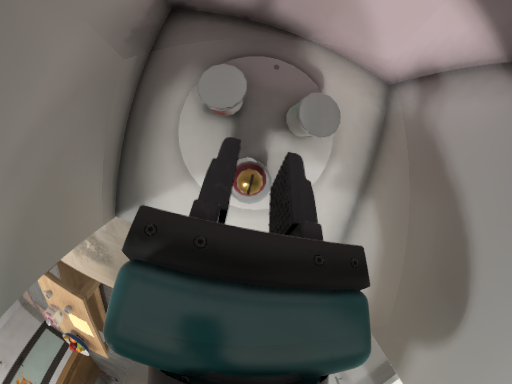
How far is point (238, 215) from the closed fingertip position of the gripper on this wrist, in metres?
0.095

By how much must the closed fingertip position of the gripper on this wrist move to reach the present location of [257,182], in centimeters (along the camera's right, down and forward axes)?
(0.0, 0.9, 2.5)

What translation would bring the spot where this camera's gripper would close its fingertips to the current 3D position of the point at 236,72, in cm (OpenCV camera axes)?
(-1.6, -7.3, -0.2)

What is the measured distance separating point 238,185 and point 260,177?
19mm

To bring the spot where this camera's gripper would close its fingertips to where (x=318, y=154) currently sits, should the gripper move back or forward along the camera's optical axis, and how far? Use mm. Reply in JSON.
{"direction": "forward", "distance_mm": 64}

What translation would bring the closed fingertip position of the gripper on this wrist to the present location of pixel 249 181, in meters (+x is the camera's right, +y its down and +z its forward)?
(-0.006, 0.009, 0.023)

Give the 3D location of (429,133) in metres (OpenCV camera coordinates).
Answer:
(0.163, -0.055, 0.126)

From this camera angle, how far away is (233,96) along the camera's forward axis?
133mm

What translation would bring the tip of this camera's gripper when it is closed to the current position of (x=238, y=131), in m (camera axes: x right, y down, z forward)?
(-0.018, -0.041, 0.051)

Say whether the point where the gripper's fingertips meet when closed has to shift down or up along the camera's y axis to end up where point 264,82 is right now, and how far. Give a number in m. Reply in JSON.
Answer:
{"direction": "up", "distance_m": 0.090}

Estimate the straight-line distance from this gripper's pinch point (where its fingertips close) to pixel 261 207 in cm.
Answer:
8.0

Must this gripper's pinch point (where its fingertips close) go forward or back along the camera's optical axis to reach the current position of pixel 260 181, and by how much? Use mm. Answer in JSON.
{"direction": "forward", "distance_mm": 27}

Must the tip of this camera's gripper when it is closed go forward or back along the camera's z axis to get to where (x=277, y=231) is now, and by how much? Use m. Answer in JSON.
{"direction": "back", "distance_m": 0.027}

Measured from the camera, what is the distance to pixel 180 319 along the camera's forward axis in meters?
0.043

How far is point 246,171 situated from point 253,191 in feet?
0.056

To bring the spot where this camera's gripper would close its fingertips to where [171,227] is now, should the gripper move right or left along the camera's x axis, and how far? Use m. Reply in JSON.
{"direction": "left", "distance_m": 0.030}

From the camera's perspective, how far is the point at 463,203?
0.085m

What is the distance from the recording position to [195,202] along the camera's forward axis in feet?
0.251

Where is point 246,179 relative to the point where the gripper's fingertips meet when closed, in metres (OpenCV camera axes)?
(-0.008, 0.007, 0.022)

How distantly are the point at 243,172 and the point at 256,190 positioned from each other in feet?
0.059
